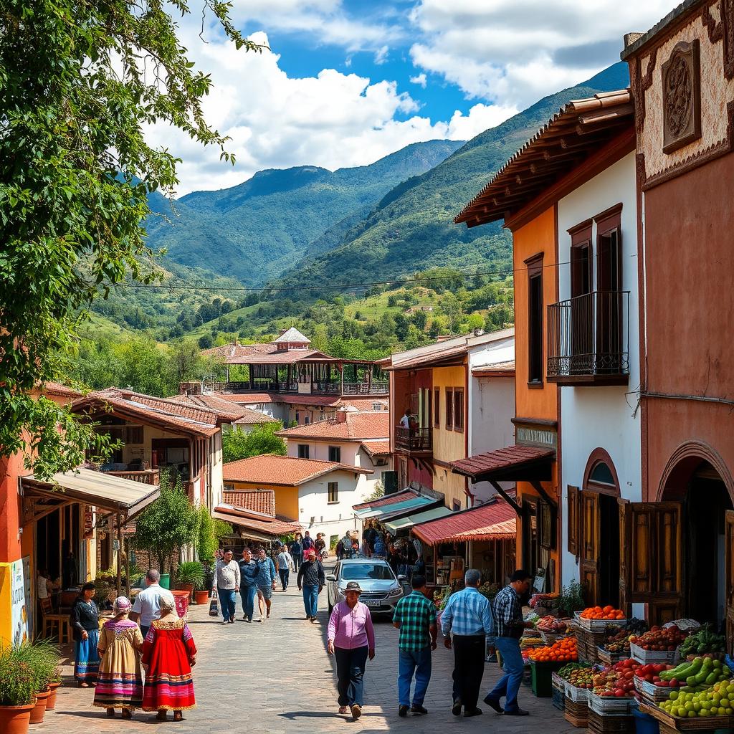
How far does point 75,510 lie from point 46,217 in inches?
515

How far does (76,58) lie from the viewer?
12.2 metres

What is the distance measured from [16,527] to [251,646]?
582cm

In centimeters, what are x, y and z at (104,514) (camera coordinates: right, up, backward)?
(-659, -370, -2497)

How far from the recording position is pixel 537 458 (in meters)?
16.6

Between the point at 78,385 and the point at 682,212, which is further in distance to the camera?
the point at 78,385

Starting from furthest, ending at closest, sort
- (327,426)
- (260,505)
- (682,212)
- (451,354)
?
(327,426) → (260,505) → (451,354) → (682,212)

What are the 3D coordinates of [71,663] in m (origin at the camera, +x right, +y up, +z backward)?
(-4.73, -4.74, -15.91)

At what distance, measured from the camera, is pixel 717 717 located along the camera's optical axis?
816 centimetres

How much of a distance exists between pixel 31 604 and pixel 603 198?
11.0 metres

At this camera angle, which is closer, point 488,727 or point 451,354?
point 488,727

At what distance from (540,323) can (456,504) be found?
41.8ft

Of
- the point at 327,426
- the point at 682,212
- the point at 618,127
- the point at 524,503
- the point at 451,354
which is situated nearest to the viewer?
the point at 682,212

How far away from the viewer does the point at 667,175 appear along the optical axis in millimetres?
10766

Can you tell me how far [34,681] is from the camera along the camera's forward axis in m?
11.2

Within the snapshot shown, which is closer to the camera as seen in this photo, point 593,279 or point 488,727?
point 488,727

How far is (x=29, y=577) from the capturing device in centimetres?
1572

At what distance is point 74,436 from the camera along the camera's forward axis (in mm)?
12578

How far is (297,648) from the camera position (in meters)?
18.4

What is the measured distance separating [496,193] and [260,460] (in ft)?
144

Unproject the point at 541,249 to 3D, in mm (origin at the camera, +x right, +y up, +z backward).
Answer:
(3007, 2019, -17141)

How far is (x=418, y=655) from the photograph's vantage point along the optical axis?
11625 mm

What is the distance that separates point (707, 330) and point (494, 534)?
11304 millimetres
